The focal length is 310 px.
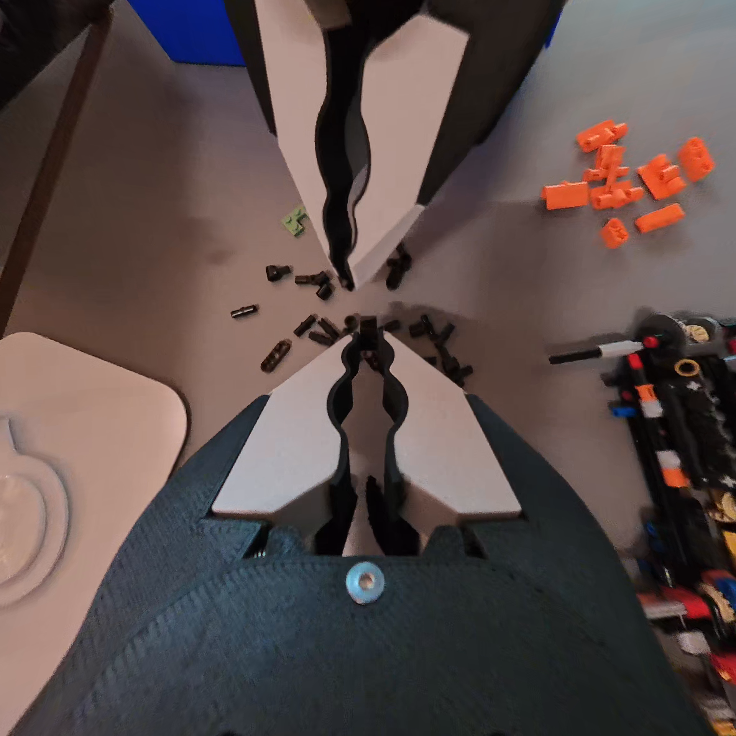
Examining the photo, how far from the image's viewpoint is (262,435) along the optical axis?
0.08 meters

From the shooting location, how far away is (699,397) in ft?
0.44

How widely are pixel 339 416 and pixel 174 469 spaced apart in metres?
0.15

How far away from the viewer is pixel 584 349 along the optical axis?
0.528 ft

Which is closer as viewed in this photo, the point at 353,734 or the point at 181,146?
the point at 353,734

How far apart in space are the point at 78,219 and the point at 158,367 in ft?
0.47

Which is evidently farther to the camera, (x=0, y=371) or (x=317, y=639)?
(x=0, y=371)

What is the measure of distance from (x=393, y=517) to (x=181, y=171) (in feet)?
0.94

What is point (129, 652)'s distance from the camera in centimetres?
4.2

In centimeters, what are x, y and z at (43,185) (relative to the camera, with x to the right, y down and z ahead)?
(-26.0, -14.6, 24.7)

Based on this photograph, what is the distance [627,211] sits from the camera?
188 mm

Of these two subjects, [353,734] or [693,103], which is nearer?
[353,734]

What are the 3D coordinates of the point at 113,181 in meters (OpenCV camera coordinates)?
(-0.198, -0.144, 0.240)

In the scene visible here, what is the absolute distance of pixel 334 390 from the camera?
0.10 m

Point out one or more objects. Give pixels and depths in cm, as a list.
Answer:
- partly built model (677, 438): 14.1 cm

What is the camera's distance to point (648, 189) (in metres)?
0.19

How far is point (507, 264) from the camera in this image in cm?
19.1

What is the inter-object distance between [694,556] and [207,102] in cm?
41.8
